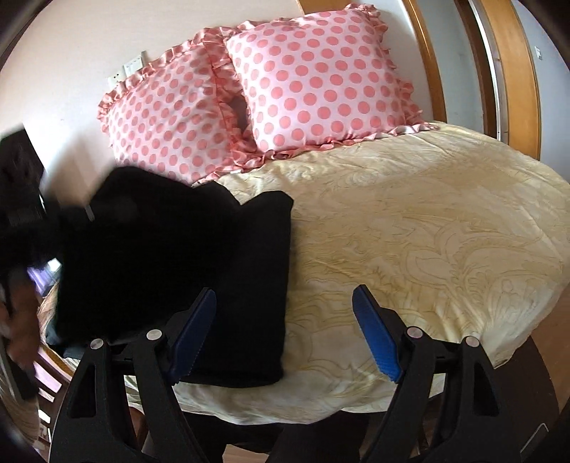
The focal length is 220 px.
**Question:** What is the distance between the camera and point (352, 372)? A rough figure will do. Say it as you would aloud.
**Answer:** Ten centimetres.

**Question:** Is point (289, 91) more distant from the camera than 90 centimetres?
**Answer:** No.

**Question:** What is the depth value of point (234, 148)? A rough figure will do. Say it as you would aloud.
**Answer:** Fifty-one centimetres.

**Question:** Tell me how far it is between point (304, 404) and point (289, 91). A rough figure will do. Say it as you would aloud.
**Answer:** Fifty-one centimetres.

